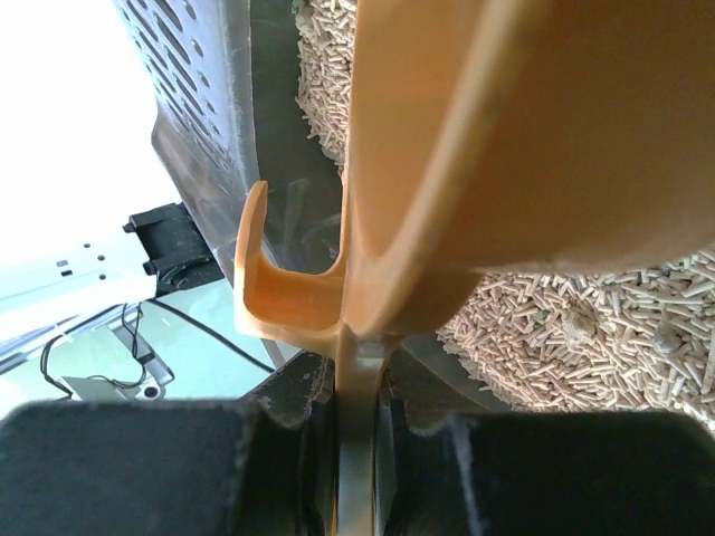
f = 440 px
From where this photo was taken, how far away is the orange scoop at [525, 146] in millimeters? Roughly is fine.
The orange scoop at [525, 146] sits about 54 millimeters away.

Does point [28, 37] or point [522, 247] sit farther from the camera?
Looks like point [28, 37].

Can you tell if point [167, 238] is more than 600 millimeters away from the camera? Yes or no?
no

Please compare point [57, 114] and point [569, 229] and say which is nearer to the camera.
That would be point [569, 229].

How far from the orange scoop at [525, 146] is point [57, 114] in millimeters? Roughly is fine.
Best guess: 727 millimeters.

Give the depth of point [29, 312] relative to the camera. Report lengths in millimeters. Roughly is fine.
I'd estimate 358 millimeters.

